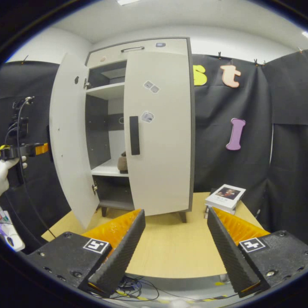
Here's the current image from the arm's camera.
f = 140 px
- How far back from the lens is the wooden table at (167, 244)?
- 518 millimetres
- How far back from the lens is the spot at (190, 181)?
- 571 millimetres
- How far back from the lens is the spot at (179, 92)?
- 471 millimetres
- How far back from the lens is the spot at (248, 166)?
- 949 millimetres
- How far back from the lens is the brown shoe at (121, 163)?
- 603 millimetres
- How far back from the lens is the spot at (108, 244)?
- 69 millimetres
